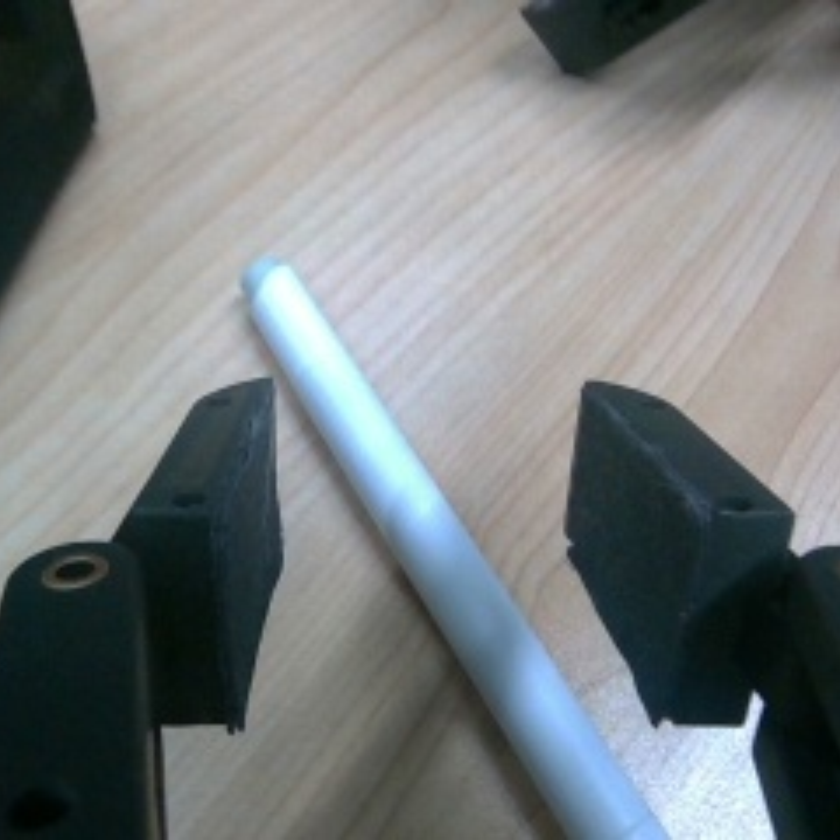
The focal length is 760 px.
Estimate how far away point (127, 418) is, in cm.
15.0
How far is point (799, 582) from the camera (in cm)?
6.8
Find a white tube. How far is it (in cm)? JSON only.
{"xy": [596, 803], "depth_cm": 10.8}
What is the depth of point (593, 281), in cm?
16.7
